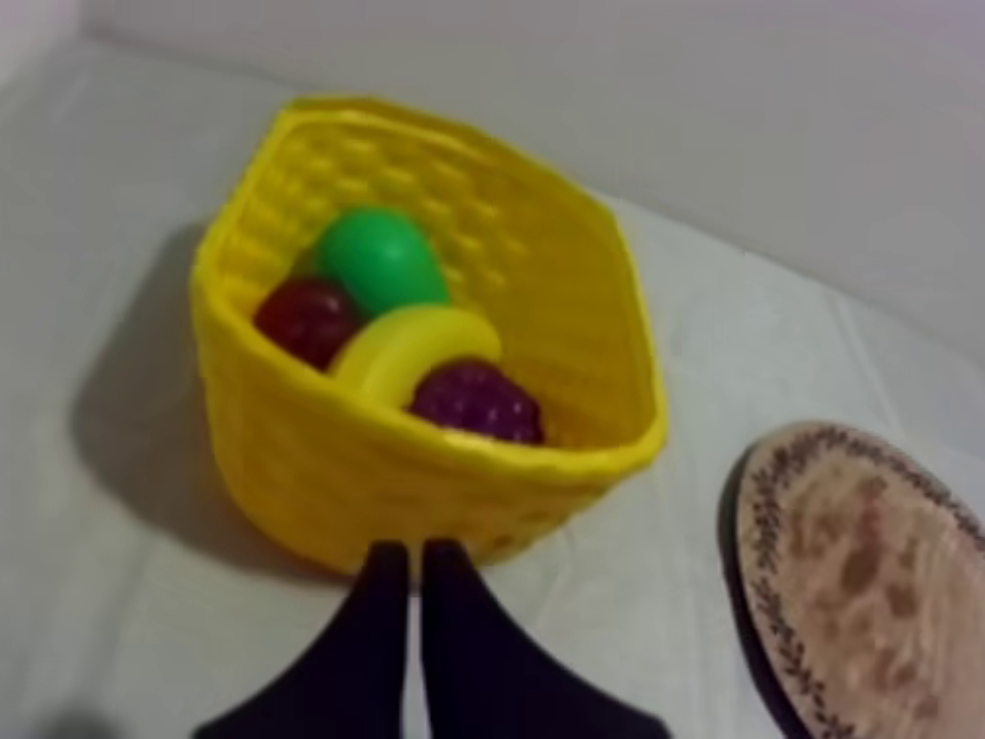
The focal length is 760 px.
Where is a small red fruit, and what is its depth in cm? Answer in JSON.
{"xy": [309, 313], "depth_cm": 35.9}
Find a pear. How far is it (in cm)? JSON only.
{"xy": [378, 256], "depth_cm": 38.2}
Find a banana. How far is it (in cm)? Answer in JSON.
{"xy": [411, 348], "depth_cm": 34.4}
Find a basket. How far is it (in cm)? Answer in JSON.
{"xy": [329, 462], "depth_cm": 26.4}
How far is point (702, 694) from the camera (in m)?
0.324
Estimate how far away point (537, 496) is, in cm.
26.7
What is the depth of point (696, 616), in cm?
35.8
